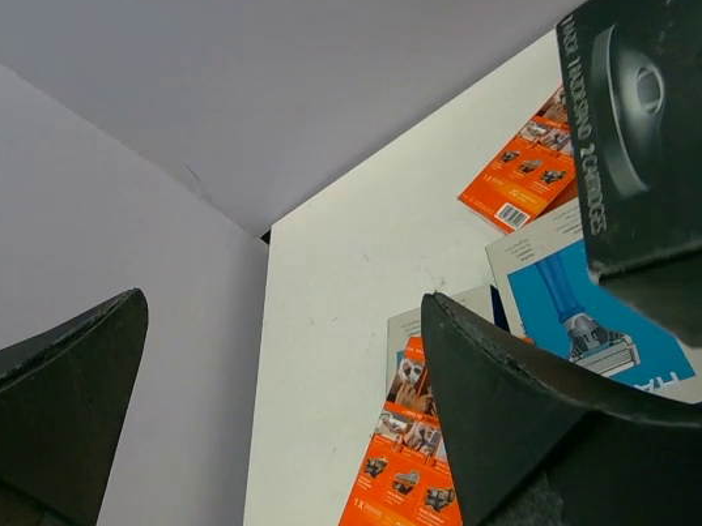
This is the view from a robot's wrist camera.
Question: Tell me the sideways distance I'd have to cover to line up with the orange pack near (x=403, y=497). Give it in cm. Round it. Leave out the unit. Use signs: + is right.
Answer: 8

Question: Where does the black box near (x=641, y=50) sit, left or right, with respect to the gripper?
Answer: right

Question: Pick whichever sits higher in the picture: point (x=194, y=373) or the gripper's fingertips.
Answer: the gripper's fingertips

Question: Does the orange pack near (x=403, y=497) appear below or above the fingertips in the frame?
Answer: below

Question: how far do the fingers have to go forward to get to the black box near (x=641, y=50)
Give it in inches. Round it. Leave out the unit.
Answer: 2

